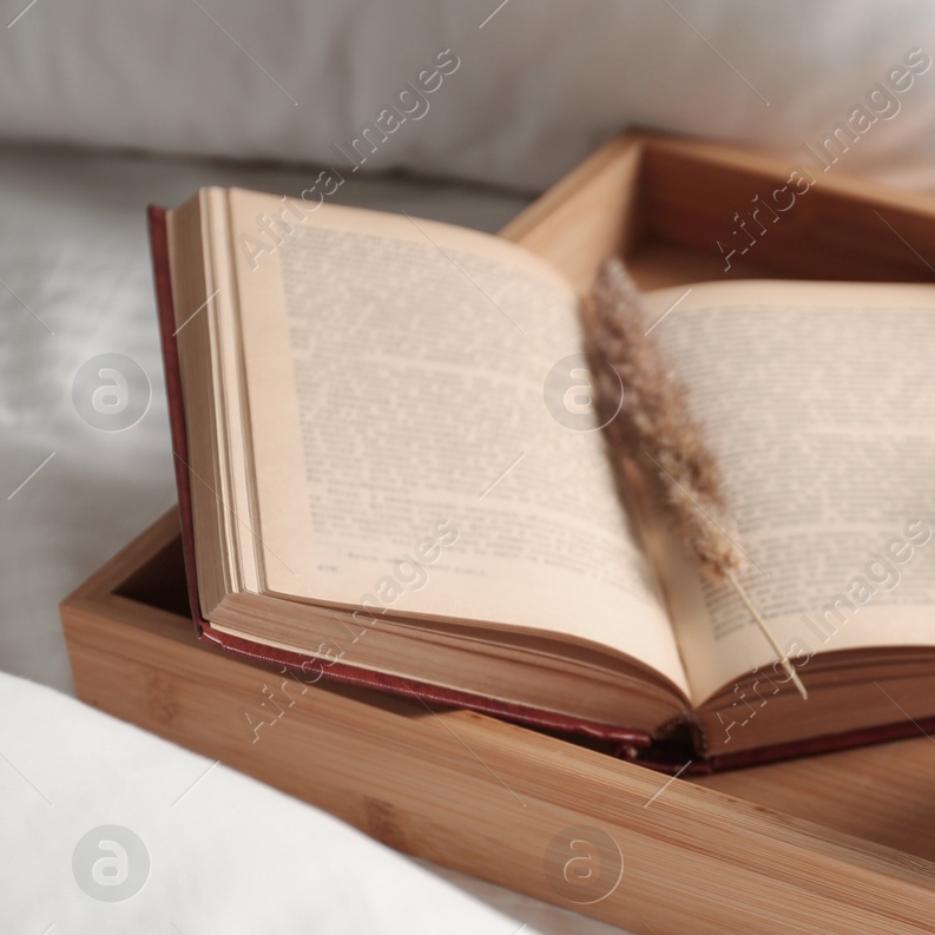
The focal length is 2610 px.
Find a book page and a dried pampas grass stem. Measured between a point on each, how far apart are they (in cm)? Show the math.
Book page: at (429, 430), depth ~ 75.5 cm
Dried pampas grass stem: at (664, 436), depth ~ 76.9 cm
Difference across the image ~ 6.7 cm
Depth difference = 76.9 - 75.5 = 1.4 cm
Distance = sqrt(difference across the image**2 + depth difference**2) = sqrt(6.7**2 + 1.4**2) = 6.8 cm
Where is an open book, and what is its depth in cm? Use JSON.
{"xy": [524, 521], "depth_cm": 73.3}
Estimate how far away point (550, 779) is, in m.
0.69
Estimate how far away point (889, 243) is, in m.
0.90
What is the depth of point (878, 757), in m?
0.73
